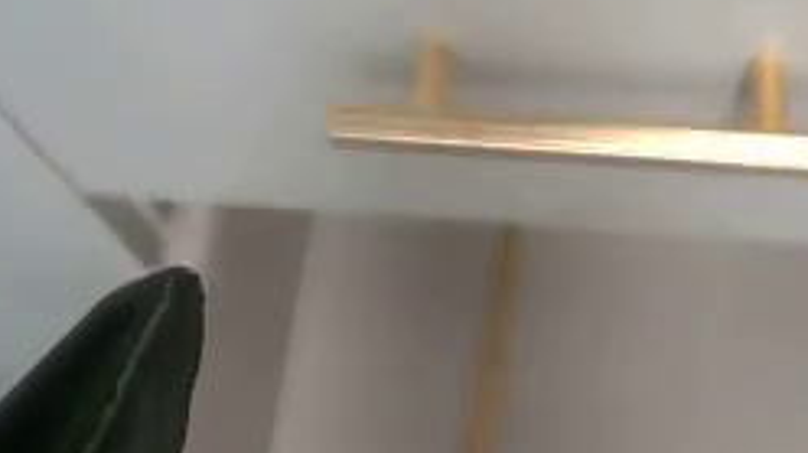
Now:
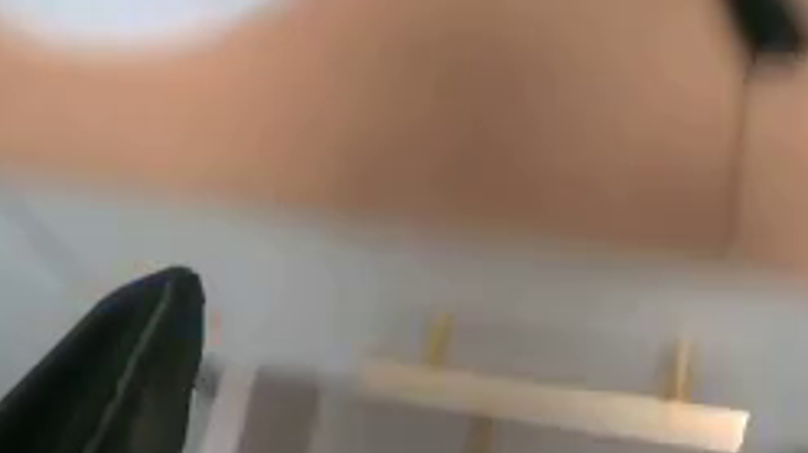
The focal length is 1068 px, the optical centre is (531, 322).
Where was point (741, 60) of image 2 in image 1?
out of view
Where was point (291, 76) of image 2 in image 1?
out of view
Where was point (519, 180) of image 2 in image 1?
out of view
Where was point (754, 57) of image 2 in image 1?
out of view
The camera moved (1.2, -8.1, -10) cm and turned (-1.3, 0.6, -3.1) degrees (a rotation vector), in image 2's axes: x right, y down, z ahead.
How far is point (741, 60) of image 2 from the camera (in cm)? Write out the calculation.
Same point in image 1: out of view, so can't triangulate
Estimated depth ~ 29.8 cm
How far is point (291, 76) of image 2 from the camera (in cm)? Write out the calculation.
Same point in image 1: out of view, so can't triangulate
Estimated depth ~ 29.5 cm
